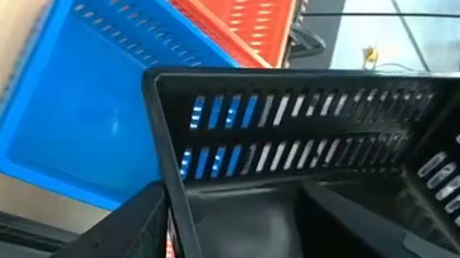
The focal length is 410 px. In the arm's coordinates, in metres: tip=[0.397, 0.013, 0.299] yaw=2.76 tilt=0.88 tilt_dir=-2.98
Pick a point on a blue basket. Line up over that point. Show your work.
Blue basket: at (71, 142)
Where the gripper would land: (57, 175)
Offset right in the picture ≈ 0.039 m
Offset up in the picture ≈ 0.015 m
Picture right, in the arm's axes = (cos(yaw), sin(yaw)) = (cos(2.76), sin(2.76)) = (-0.928, 0.372)
Picture up, in the arm's axes = (-sin(yaw), cos(yaw)) = (-0.372, -0.928)
Move = offset right × picture right + offset up × picture up = 0.039 × (-0.928, 0.372) + 0.015 × (-0.372, -0.928) = (-0.042, 0.001) m
Target = tip + move = (0.397, 0.013) + (-0.042, 0.001) = (0.355, 0.014) m
Length of the move = √((-0.042)² + 0.001²) = 0.042 m
Lined up before the move (within 0.02 m)? 0.042 ≥ 0.02, so no
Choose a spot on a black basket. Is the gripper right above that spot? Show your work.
Black basket: at (412, 144)
Where the gripper would land: (57, 175)
Offset right in the picture ≈ 0.142 m
Offset up in the picture ≈ 0.015 m
Picture right, in the arm's axes = (cos(yaw), sin(yaw)) = (cos(2.76), sin(2.76)) = (-0.928, 0.372)
Picture up, in the arm's axes = (-sin(yaw), cos(yaw)) = (-0.372, -0.928)
Move = offset right × picture right + offset up × picture up = 0.142 × (-0.928, 0.372) + 0.015 × (-0.372, -0.928) = (-0.137, 0.039) m
Target = tip + move = (0.397, 0.013) + (-0.137, 0.039) = (0.260, 0.052) m
Length of the move = √((-0.137)² + 0.039²) = 0.142 m
Lined up (within 0.02 m)? 0.142 ≥ 0.02, so no
